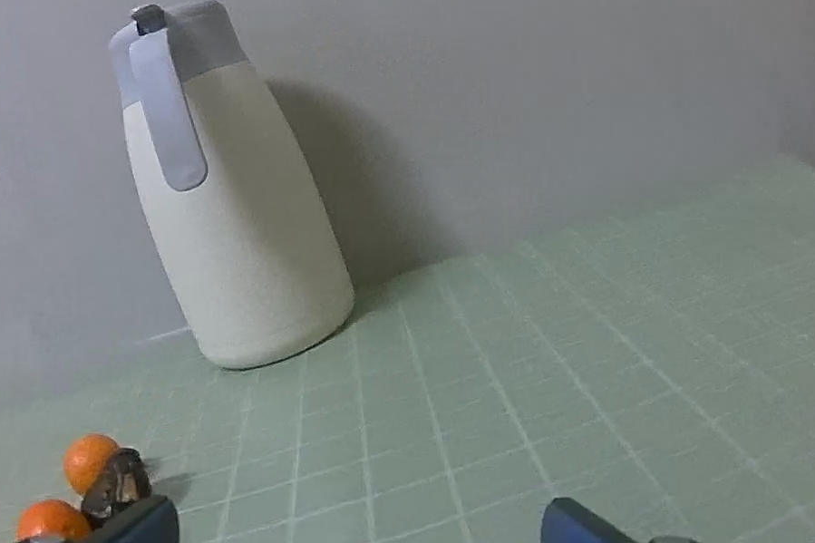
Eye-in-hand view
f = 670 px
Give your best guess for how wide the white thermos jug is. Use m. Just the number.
0.119
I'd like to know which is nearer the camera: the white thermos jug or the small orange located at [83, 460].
small orange
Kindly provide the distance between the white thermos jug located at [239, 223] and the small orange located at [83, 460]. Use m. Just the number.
0.189
